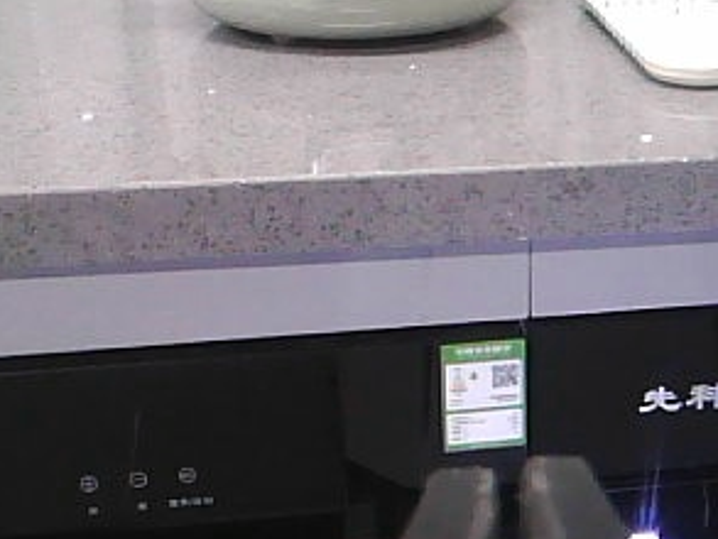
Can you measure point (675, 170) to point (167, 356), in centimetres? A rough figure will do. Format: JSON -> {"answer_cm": 27}
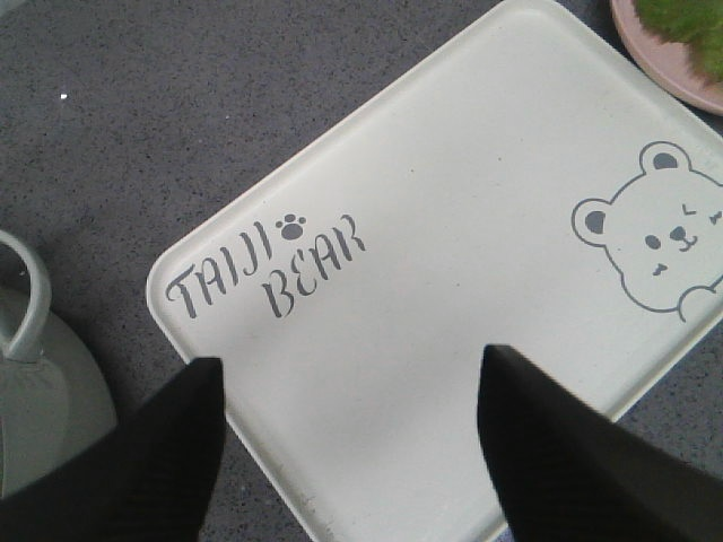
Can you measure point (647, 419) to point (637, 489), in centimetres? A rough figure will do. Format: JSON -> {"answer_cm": 32}
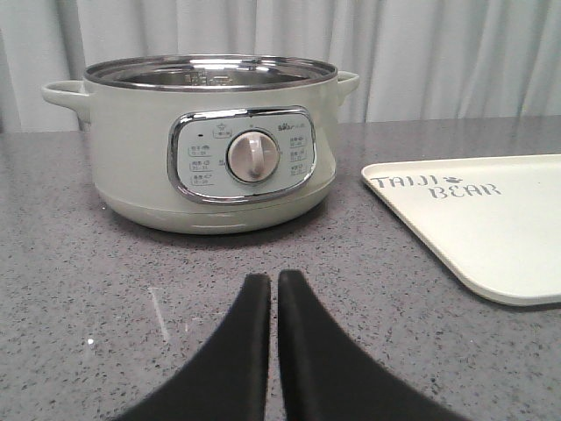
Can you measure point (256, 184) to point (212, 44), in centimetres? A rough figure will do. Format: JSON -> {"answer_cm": 45}
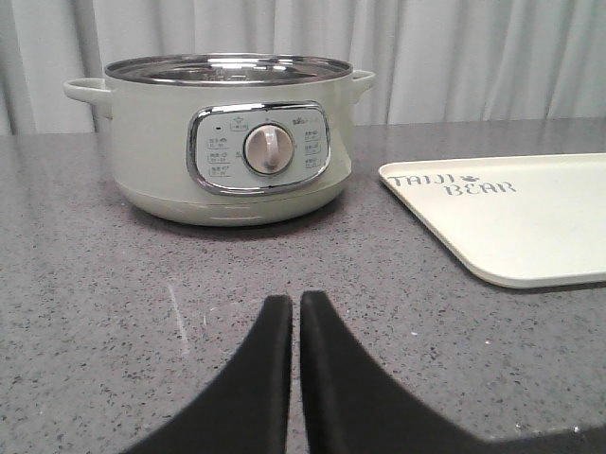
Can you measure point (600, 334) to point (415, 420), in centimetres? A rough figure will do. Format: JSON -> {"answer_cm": 30}
